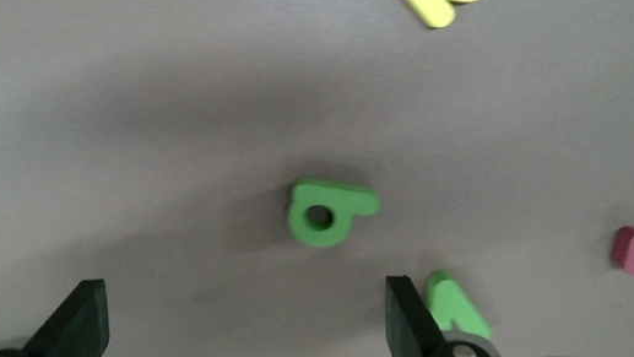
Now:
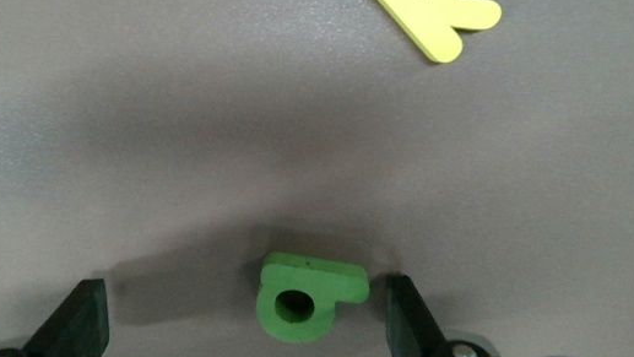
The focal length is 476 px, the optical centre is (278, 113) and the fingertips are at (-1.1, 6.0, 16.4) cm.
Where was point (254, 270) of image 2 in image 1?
[286, 190]
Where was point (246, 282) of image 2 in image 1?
[280, 200]
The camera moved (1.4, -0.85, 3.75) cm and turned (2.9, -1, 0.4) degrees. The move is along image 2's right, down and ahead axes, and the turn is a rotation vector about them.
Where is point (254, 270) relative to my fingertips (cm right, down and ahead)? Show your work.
Same point in image 1: (286, 190)
Lens distortion: small
With the camera's turn undone = (286, 190) rotated by (-2.9, 1, -0.4) degrees = (295, 215)
Shift in y = 215 - 270 = -55 px
Pixels from centre = 215 - 113 = 102 px
Depth = (focal length * move down - pixels from centre * move ahead) / shift = (476 * (-0.85) - 102 * 3.75) / (-55) = (-404.6 - 382.5) / (-55) = -787.1 / (-55) = 14.3 cm
Right of the camera = (x - centre x) * depth / focal length = (254 - 278) * 14.3 / 476 = -0.7 cm
Down from the camera = (y - centre y) * depth / focal length = (270 - 113) * 14.3 / 476 = 4.7 cm
Offset = (right, down, depth) - fingertips = (-0.7, 4.7, 14.3) - (-1.1, 6.0, 16.4) = (0.4, -1.3, -2.1) cm
Between the fingers? maybe
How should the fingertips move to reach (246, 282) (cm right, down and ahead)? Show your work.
Same point in image 1: (280, 200)
Lens distortion: small
With the camera's turn undone = (280, 200) rotated by (-2.9, 1, -0.4) degrees = (289, 225)
Shift in y = 225 - 282 = -57 px
Pixels from centre = 225 - 113 = 112 px
Depth = (focal length * move down - pixels from centre * move ahead) / shift = (476 * (-0.85) - 112 * 3.75) / (-57) = (-404.6 - 420) / (-57) = -824.6 / (-57) = 14.5 cm
Right of the camera = (x - centre x) * depth / focal length = (246 - 278) * 14.5 / 476 = -1.0 cm
Down from the camera = (y - centre y) * depth / focal length = (282 - 113) * 14.5 / 476 = 5.1 cm
Offset = (right, down, depth) - fingertips = (-1.0, 5.1, 14.5) - (-1.1, 6.0, 16.4) = (0.1, -0.9, -1.9) cm
Between the fingers? maybe
